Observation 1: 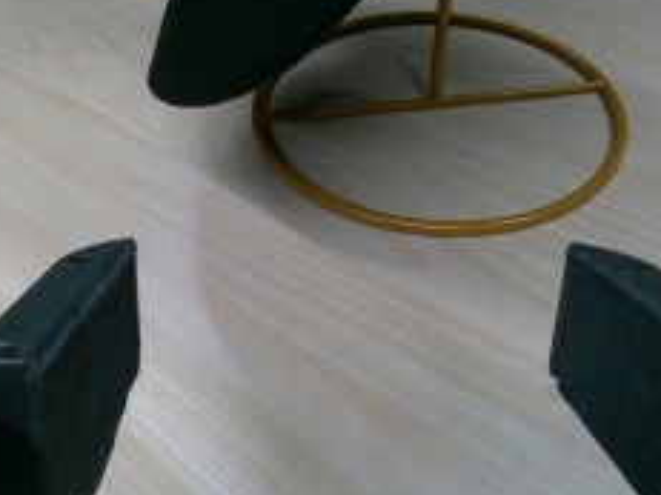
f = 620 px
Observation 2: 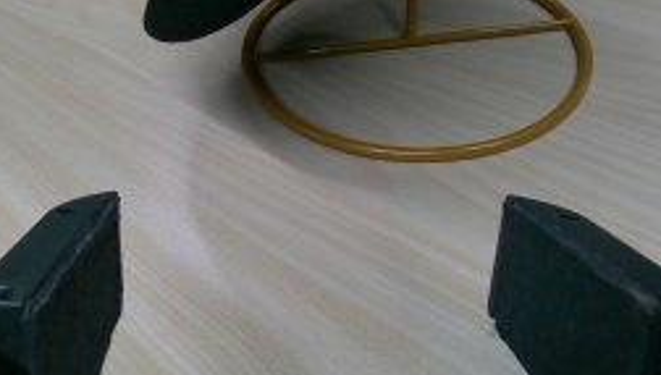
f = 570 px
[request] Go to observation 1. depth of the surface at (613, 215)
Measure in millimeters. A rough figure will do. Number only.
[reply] 234
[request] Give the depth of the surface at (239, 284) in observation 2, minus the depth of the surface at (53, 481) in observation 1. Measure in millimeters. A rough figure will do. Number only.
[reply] 124
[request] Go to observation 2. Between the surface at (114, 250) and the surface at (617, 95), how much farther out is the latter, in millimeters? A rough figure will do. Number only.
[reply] 165
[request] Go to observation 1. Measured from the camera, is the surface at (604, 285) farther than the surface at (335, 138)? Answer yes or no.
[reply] No
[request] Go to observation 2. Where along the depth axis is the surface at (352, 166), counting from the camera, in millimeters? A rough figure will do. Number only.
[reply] 228
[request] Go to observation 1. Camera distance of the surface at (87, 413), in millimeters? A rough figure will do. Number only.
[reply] 77
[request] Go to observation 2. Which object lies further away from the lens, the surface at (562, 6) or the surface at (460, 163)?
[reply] surface at (562, 6)
